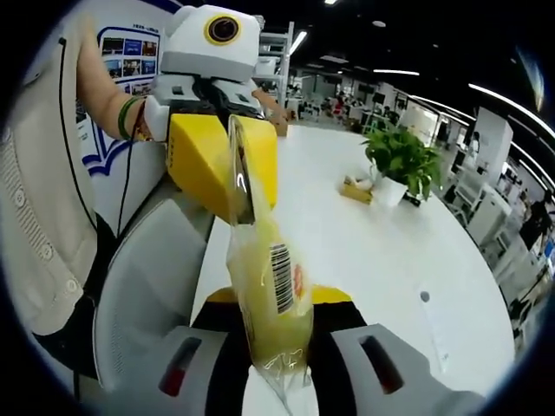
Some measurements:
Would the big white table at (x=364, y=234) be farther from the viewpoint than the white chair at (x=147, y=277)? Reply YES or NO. YES
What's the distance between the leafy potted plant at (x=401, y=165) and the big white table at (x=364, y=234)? 271 mm
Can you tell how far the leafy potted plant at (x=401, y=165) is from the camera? 513 mm
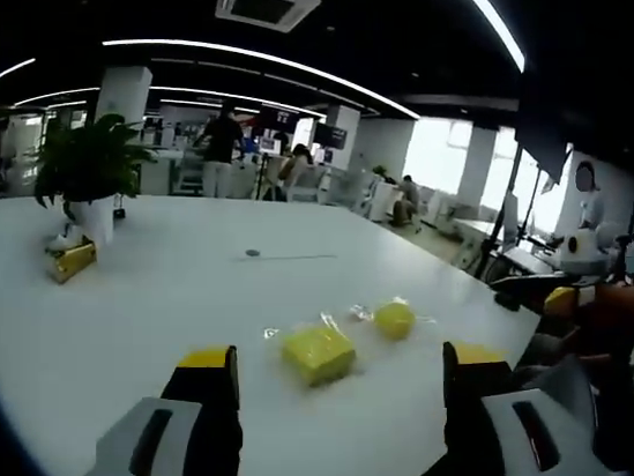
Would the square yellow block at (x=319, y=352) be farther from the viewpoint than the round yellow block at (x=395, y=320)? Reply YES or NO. NO
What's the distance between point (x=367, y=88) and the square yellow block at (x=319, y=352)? 5145 mm
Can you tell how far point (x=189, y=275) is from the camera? 472 mm
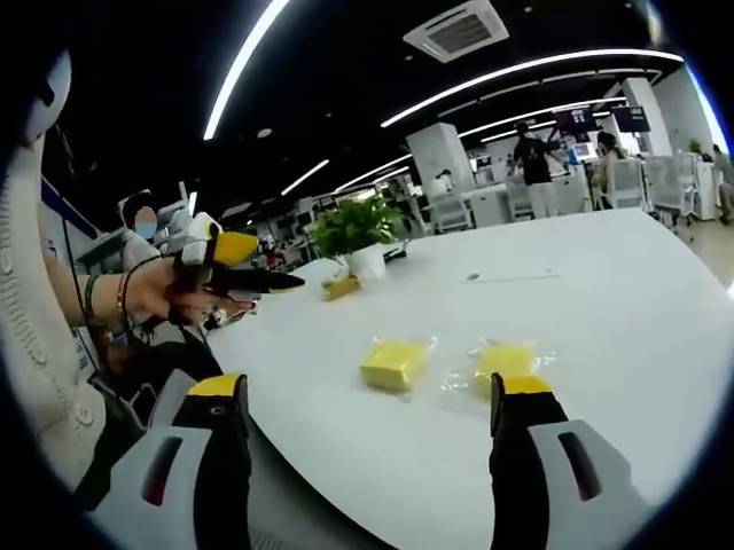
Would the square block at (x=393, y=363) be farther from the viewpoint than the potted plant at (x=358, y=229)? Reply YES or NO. NO
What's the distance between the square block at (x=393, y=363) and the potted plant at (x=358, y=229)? 585 mm
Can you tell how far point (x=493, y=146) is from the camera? 5133 mm
